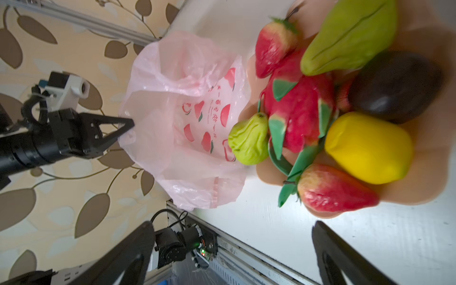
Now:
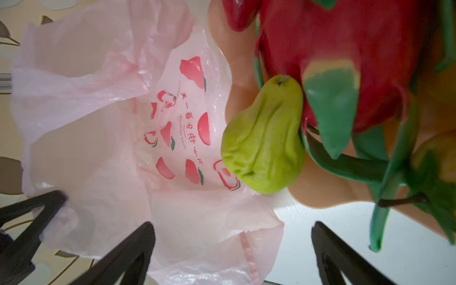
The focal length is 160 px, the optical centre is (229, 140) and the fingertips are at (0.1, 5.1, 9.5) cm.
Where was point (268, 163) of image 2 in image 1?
[247, 147]
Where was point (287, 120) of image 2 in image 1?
[258, 132]
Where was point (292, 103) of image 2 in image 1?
[261, 126]
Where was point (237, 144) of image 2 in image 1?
[237, 134]
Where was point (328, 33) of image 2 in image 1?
[282, 109]
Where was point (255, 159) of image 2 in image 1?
[242, 143]
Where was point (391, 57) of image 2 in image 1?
[302, 125]
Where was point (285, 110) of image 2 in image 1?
[258, 128]
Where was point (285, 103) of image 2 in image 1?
[259, 125]
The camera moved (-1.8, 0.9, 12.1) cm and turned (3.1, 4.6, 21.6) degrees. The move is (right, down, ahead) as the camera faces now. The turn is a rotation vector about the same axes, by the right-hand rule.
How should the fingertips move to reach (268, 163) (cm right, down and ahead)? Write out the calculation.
Match in image 1: (247, 147)
Lens distortion: small, but non-square pixels can throw off triangulation
Estimated depth ≈ 11.5 cm
Right of the camera ≈ 2.8 cm
Down from the camera ≈ 1.5 cm
From the fingertips = (right, down, depth) - fingertips = (2.8, 1.5, 11.5) - (0.1, 5.1, 9.5) = (2.7, -3.6, 2.0) cm
Between the fingers? no
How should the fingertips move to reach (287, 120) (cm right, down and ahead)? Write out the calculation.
Match in image 1: (258, 132)
Lens distortion: small
Without the rotation = (258, 132) rotated by (-3.1, -4.6, -21.6) degrees = (242, 133)
Shift in x = 242 - 287 = -45 px
Pixels from centre = 242 - 229 = 13 px
Depth = (focal length * move right - pixels from centre * move ahead) / shift = (160 * (-1.8) - 13 * 12.1) / (-45) = (-288 - 157.3) / (-45) = -445.3 / (-45) = 9.9 cm
Right of the camera = (x - centre x) * depth / focal length = (287 - 229) * 9.9 / 160 = 3.6 cm
Down from the camera = (y - centre y) * depth / focal length = (120 - 140) * 9.9 / 160 = -1.2 cm
From the fingertips = (right, down, depth) - fingertips = (3.6, -1.2, 9.9) - (0.1, 5.1, 9.5) = (3.5, -6.3, 0.4) cm
Between the fingers? no
